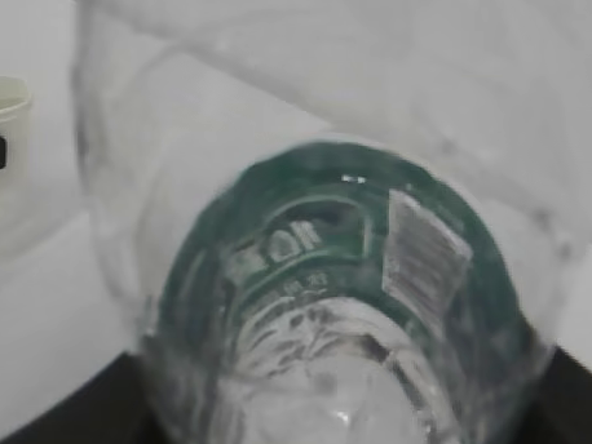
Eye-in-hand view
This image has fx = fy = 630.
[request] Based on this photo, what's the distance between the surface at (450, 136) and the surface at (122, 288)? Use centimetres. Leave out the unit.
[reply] 25.9
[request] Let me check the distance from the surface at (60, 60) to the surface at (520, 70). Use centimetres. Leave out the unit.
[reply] 46.2
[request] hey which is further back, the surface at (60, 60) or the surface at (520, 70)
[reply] surface at (60, 60)
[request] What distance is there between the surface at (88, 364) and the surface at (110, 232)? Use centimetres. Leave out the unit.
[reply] 10.5
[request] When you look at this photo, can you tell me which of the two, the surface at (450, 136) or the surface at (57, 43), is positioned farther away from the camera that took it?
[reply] surface at (57, 43)
